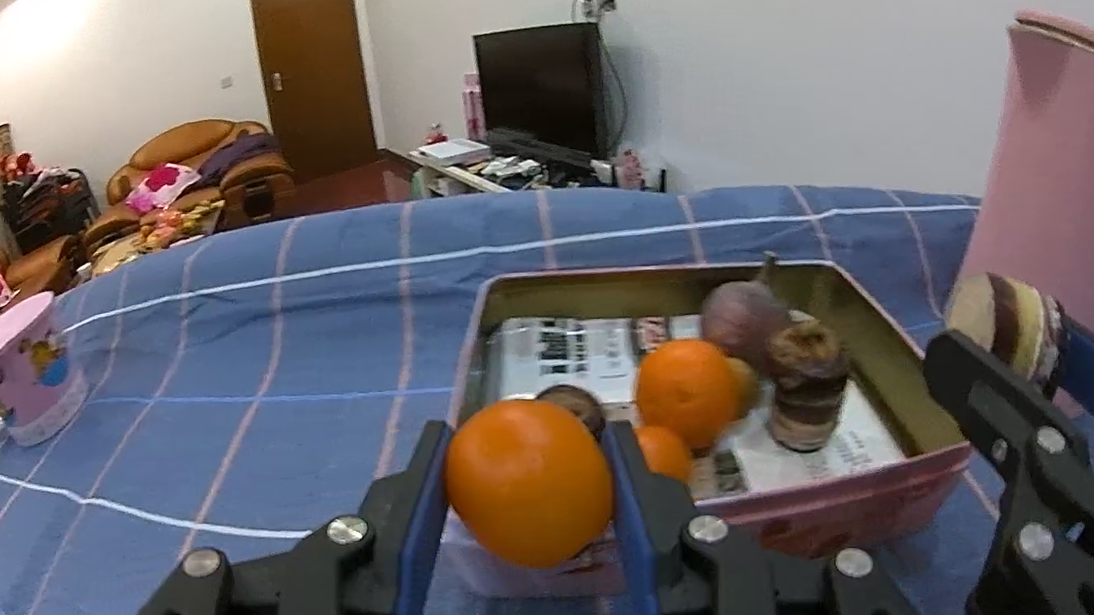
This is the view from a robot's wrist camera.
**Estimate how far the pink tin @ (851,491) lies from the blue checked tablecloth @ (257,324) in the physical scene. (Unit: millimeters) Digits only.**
336

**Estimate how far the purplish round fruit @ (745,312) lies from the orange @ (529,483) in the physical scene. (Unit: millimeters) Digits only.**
166

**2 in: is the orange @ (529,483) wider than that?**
No.

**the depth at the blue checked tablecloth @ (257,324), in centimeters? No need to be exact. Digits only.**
30

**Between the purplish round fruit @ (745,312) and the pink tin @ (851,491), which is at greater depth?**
purplish round fruit

